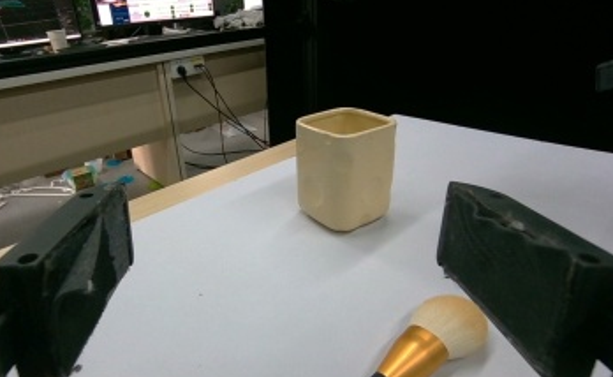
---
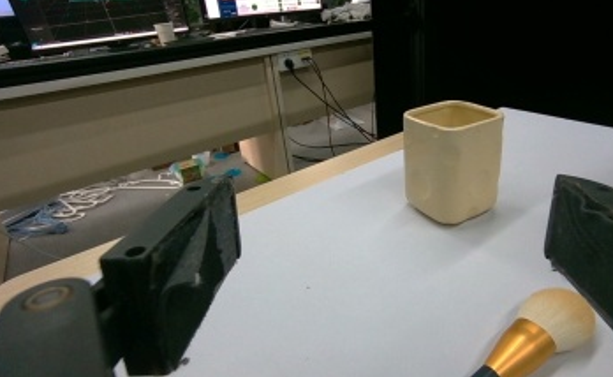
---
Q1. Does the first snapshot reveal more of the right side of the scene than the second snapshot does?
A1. Yes.

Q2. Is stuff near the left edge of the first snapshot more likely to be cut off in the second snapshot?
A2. No.

